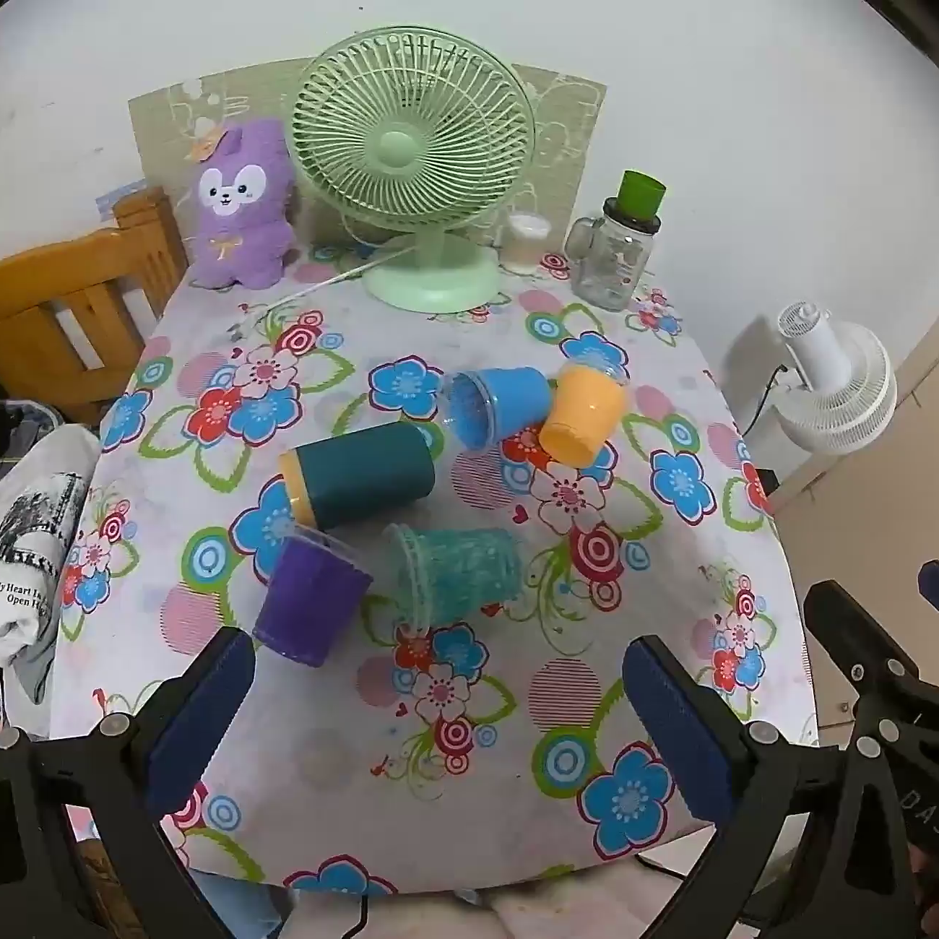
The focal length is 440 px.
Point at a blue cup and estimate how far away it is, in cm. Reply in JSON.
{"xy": [489, 405], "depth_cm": 33.2}
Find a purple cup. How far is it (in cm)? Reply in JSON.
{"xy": [316, 588], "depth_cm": 26.3}
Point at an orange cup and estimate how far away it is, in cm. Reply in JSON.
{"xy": [589, 405], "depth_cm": 35.5}
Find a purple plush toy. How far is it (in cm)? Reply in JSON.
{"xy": [244, 184], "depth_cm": 38.1}
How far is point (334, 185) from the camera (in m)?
0.32
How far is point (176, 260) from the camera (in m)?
0.48
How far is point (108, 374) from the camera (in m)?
0.66
